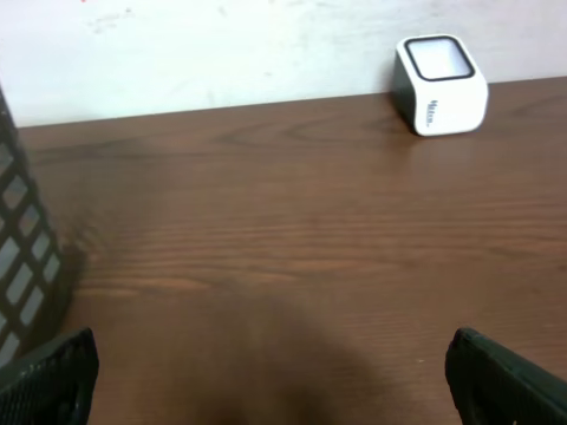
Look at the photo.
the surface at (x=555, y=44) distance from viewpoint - 58 cm
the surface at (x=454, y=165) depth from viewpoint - 44 cm
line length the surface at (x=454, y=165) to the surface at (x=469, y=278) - 17 cm
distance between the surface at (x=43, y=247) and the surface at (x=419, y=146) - 41 cm
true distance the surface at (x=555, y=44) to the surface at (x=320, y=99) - 36 cm
